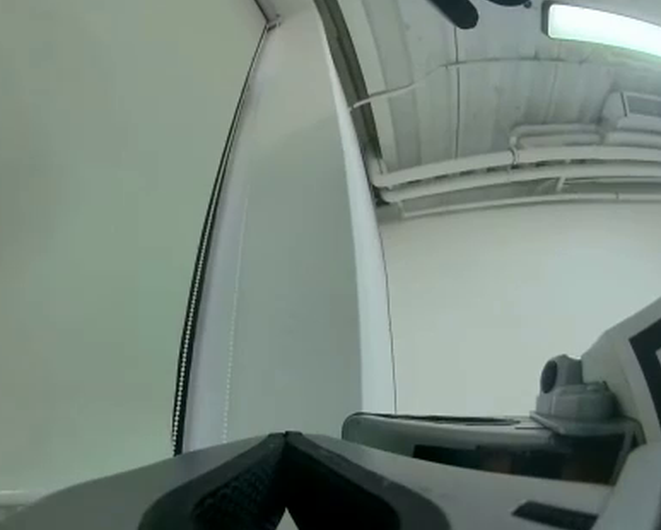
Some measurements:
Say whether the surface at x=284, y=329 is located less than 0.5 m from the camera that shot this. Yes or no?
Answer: Yes.
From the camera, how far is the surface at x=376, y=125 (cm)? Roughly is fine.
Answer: 156 cm.
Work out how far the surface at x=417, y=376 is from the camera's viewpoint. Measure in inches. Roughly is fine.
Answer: Looks like 59 in.
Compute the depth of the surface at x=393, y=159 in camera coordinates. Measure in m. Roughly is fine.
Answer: That's 1.80 m.
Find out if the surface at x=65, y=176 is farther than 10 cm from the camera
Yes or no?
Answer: Yes.
